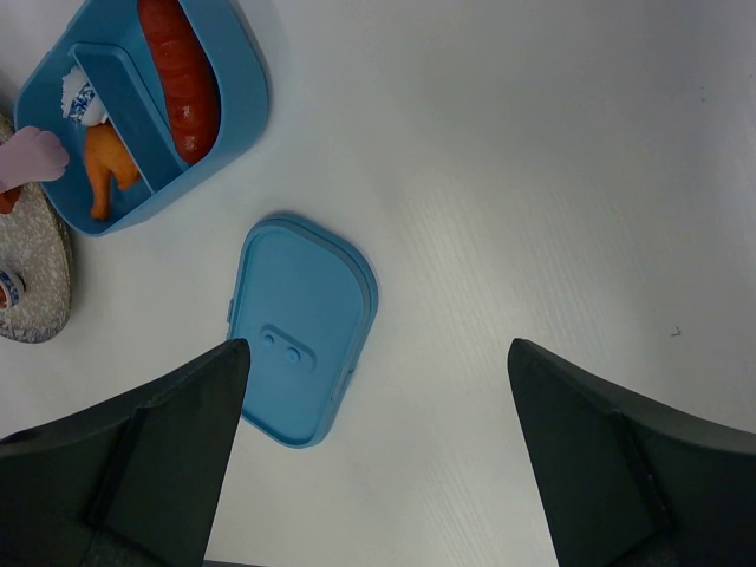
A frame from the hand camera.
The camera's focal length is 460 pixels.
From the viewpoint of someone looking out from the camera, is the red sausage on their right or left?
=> left
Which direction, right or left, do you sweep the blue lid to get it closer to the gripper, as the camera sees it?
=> right
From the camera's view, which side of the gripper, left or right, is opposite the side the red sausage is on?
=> right
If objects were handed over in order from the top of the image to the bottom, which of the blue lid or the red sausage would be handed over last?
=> the blue lid
